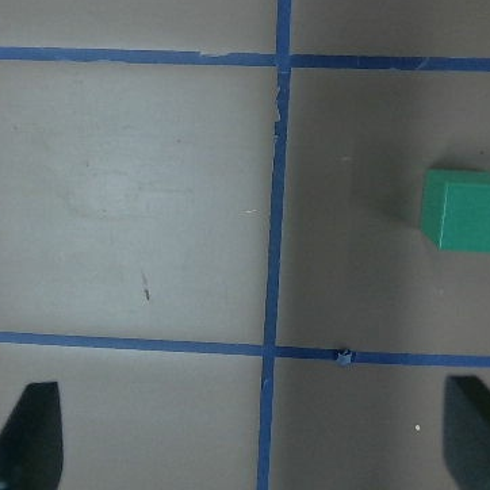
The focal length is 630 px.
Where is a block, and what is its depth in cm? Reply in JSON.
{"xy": [467, 213], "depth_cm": 43.4}
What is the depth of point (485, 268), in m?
0.500
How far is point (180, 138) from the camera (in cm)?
49.1
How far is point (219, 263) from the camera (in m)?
0.512
